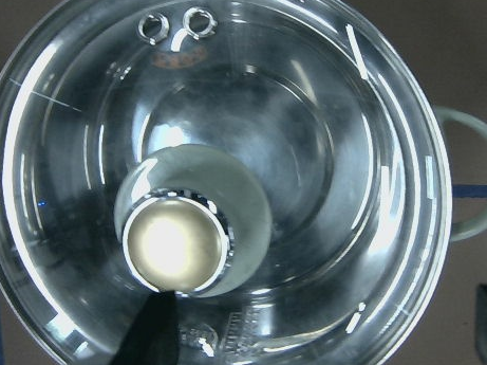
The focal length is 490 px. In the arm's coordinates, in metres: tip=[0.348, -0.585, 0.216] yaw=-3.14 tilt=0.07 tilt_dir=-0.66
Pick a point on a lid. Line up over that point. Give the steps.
Lid: at (222, 54)
Where the gripper would land: (319, 187)
Error right in the picture ≈ -0.063 m
Error up in the picture ≈ 0.091 m
Picture right, in the arm's axes = (cos(yaw), sin(yaw)) = (cos(-3.14), sin(-3.14)) = (-1.000, -0.002)
Picture up, in the arm's axes = (-sin(yaw), cos(yaw)) = (0.002, -1.000)
Move = error right × picture right + error up × picture up = -0.063 × (-1.000, -0.002) + 0.091 × (0.002, -1.000) = (0.063, -0.091) m
New position = tip + move = (0.348, -0.585) + (0.063, -0.091) = (0.411, -0.676) m
Length of the move = √(0.063² + (-0.091)²) = 0.111 m
Lined up before the move (within 0.02 m)? 0.111 ≥ 0.02, so no
